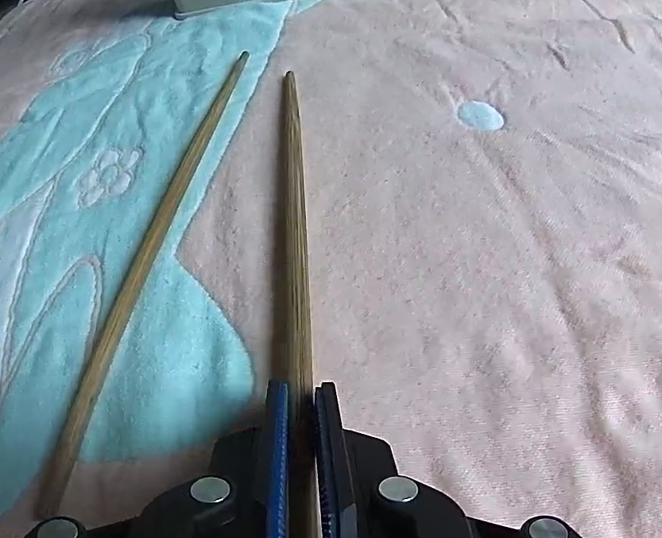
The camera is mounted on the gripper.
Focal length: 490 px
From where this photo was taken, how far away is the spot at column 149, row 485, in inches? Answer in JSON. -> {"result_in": 4.9}
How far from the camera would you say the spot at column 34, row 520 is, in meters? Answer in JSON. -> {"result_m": 0.120}
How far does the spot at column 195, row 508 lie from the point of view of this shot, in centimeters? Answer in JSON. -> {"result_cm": 7.2}
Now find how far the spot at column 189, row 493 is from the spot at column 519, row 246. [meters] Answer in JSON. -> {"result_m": 0.125}
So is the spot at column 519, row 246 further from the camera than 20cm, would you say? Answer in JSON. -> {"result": false}
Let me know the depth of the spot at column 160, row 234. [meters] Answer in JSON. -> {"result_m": 0.181}
